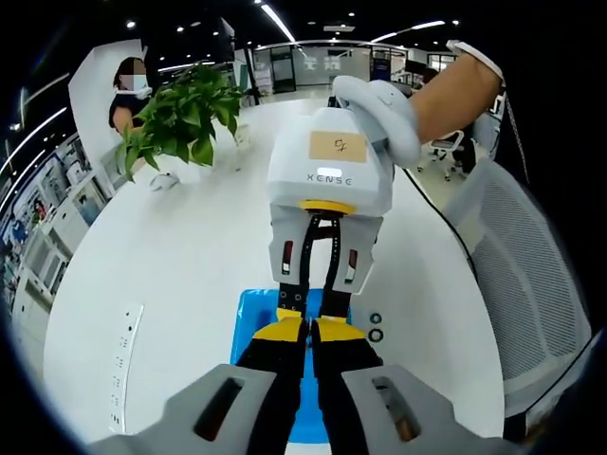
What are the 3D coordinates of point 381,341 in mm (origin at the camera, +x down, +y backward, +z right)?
(139, -207, 91)

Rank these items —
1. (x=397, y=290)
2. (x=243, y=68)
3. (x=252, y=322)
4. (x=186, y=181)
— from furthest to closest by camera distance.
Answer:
(x=243, y=68) > (x=186, y=181) > (x=397, y=290) > (x=252, y=322)

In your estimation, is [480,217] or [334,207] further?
[480,217]

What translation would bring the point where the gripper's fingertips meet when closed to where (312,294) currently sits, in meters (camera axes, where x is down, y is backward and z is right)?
(0.015, -0.101, 0.002)

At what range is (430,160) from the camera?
2.01 m

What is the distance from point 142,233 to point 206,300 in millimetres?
311

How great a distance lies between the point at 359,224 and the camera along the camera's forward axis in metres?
0.14

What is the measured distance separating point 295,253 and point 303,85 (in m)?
6.17

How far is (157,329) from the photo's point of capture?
221mm

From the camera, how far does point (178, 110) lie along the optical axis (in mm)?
322

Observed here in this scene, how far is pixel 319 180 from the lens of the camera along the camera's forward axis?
83 millimetres

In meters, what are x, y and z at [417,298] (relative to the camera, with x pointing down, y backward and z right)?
(0.097, -0.240, 0.155)

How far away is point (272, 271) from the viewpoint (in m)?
0.16

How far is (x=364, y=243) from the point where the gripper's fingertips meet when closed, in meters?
0.07

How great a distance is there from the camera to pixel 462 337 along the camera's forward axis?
182 millimetres

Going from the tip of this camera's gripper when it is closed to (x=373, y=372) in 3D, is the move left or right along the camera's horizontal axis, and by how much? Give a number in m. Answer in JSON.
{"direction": "right", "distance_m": 0.019}

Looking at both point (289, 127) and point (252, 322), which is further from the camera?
point (252, 322)

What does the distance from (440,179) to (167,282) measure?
2288 millimetres

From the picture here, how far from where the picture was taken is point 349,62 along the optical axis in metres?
3.96

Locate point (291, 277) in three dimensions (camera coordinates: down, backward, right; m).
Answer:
(0.038, -0.155, -0.013)

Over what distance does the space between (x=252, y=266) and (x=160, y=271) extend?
0.641 ft

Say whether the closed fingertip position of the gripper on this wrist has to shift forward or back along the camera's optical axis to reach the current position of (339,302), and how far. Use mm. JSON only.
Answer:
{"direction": "forward", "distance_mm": 35}

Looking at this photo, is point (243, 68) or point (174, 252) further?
point (243, 68)

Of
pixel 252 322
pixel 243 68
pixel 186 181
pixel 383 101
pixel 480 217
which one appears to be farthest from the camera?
pixel 243 68

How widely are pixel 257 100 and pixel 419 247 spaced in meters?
1.75

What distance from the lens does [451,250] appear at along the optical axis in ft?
0.94

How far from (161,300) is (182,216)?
0.22 meters
